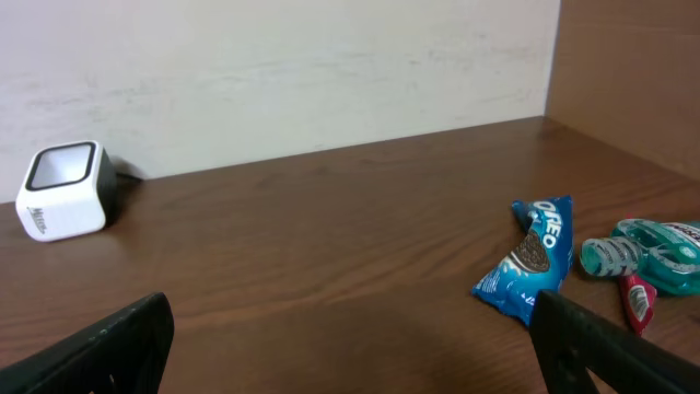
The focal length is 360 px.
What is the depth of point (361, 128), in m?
0.615
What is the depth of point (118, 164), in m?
0.553
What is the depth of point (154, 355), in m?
0.087
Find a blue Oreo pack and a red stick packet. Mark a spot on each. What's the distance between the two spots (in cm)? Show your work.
Blue Oreo pack: at (533, 268), depth ≈ 29.4 cm
Red stick packet: at (638, 291), depth ≈ 28.0 cm
Offset across the image ≈ 7.8 cm
Depth offset = 29.4 - 28.0 = 1.4 cm
Total distance = sqrt(offset across the image^2 + depth offset^2) = sqrt(7.8^2 + 1.4^2) = 7.9 cm
